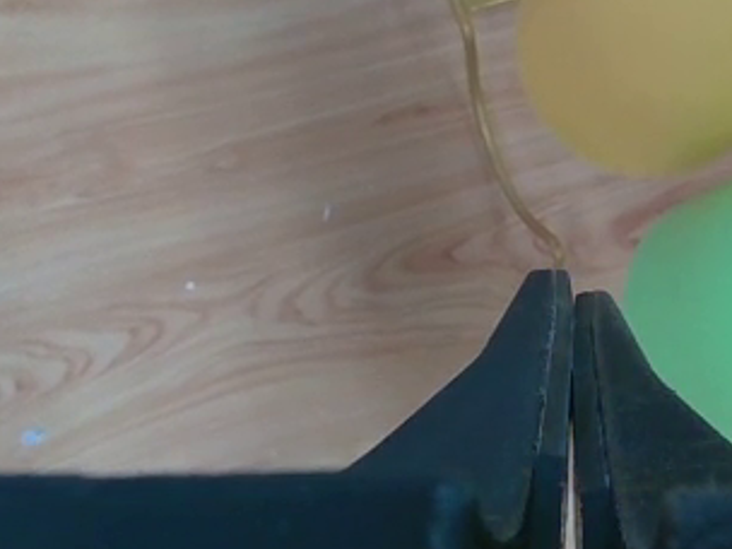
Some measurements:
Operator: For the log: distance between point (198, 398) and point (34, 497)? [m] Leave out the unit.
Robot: 0.425
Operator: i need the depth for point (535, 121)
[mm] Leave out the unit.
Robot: 482
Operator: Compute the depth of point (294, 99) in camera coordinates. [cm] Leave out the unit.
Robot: 47.5
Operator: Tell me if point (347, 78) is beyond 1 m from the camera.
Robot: No.
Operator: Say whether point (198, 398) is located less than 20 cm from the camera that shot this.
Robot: No.
